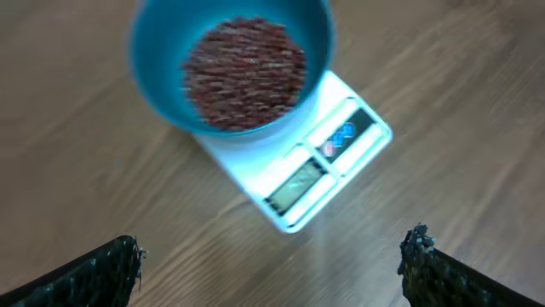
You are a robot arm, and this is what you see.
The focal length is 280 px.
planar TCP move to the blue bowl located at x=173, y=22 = left by 9.6 cm, then up by 6.9 cm
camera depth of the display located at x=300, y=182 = 27.8 cm
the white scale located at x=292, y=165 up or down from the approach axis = down
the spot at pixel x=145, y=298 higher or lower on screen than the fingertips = lower
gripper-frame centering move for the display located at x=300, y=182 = right by 2.7 cm, then down by 7.6 cm
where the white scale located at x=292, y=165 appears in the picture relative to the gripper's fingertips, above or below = above
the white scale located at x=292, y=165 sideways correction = right by 1.9 cm
